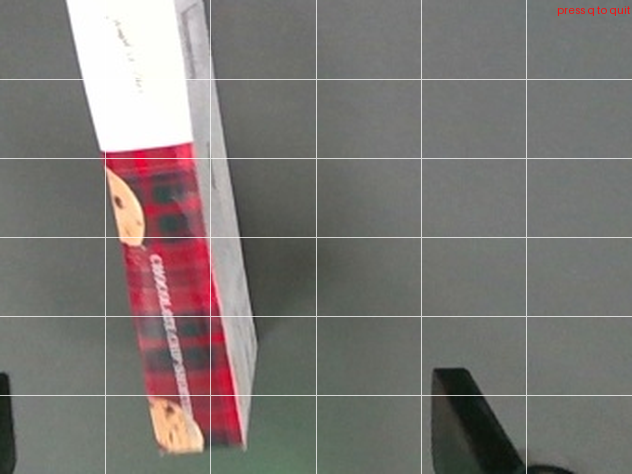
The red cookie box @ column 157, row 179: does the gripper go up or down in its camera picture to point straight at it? up
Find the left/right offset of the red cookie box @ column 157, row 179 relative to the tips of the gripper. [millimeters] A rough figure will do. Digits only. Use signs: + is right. -32
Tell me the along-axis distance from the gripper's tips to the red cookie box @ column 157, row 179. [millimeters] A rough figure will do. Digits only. 133
